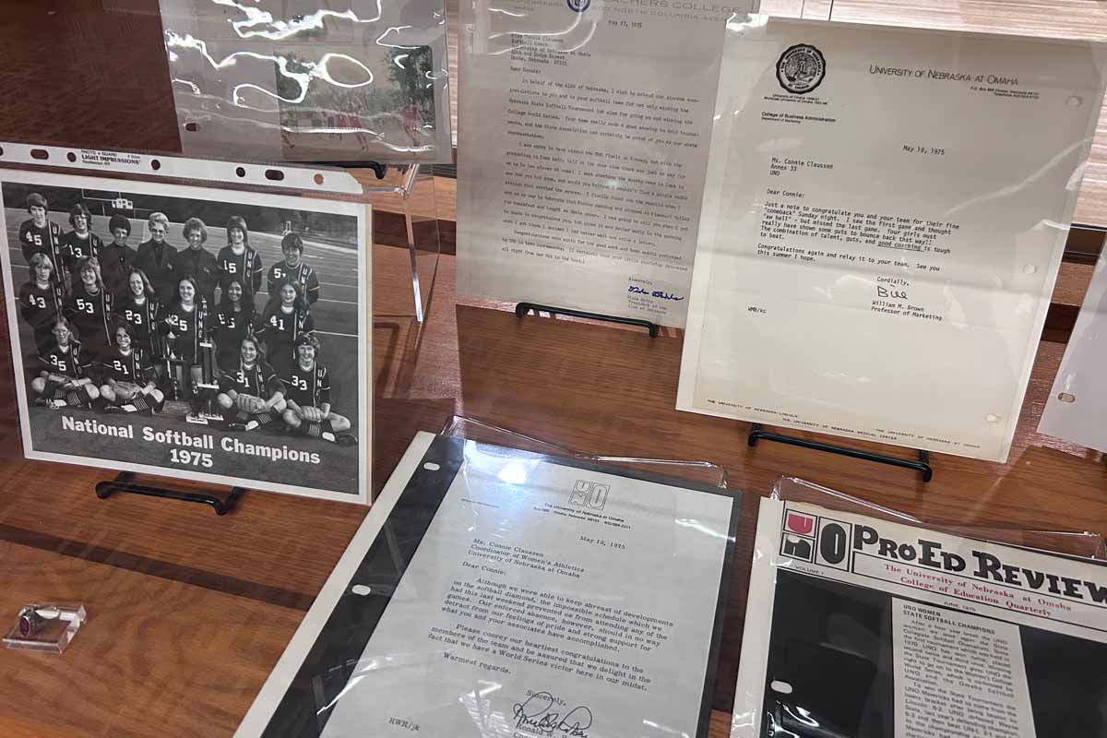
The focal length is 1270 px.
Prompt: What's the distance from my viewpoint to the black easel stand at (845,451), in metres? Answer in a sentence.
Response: The distance between the lens and the black easel stand at (845,451) is 0.819 metres.

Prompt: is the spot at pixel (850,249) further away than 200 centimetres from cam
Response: No.

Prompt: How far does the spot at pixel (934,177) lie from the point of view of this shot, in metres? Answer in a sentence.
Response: The z-distance from the camera to the spot at pixel (934,177) is 0.750 metres.

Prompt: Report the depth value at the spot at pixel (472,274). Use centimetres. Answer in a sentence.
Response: The range from the camera to the spot at pixel (472,274) is 94.4 centimetres.

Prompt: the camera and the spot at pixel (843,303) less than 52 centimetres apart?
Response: No.

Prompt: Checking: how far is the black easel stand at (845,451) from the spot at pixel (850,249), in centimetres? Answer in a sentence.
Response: The actual distance between the black easel stand at (845,451) and the spot at pixel (850,249) is close to 13.4 centimetres.

